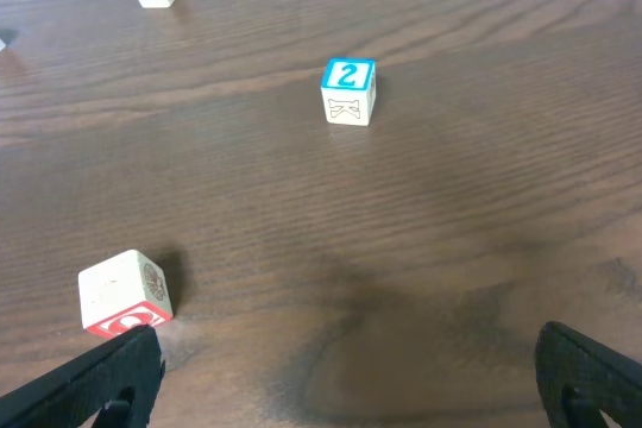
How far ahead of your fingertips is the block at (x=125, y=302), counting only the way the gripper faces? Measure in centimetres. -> 7.2 centimeters.
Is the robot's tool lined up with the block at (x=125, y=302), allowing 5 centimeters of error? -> No.
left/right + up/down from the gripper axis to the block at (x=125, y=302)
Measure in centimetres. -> 10.1 centimeters left, 4.1 centimeters down.
